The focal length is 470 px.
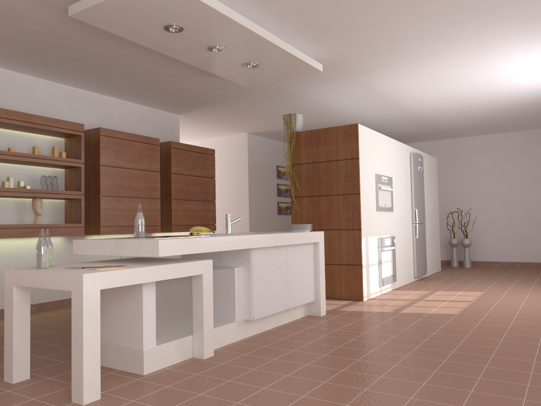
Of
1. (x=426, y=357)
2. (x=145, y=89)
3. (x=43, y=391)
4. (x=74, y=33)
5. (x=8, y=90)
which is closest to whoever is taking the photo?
(x=43, y=391)

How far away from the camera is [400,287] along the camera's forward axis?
247 inches

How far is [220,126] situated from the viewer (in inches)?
303

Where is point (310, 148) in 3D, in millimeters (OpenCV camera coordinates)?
(485, -650, 5622)

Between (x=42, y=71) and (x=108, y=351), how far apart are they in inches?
128

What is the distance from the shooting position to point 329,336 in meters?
3.62

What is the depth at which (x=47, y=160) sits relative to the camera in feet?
15.4

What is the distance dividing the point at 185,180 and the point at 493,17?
4090mm

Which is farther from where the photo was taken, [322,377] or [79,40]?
[79,40]

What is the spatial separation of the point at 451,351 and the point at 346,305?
6.25ft

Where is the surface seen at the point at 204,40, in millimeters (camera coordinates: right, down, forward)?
(-529, -1302, 3766)

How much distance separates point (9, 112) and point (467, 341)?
4397mm

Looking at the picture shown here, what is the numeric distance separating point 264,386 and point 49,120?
11.8 ft

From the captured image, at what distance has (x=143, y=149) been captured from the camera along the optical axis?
5.74 m

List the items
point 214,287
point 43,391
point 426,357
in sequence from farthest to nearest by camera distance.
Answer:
point 214,287 > point 426,357 > point 43,391

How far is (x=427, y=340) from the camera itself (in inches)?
136

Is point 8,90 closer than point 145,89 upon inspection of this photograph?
Yes

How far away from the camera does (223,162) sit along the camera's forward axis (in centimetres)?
854

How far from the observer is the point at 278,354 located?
3151 mm

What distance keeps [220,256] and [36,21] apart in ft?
7.67

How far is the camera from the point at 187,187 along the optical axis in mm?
6370

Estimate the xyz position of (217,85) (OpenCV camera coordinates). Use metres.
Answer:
(-0.61, -1.36, 5.43)

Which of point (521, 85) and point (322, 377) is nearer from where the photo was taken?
point (322, 377)
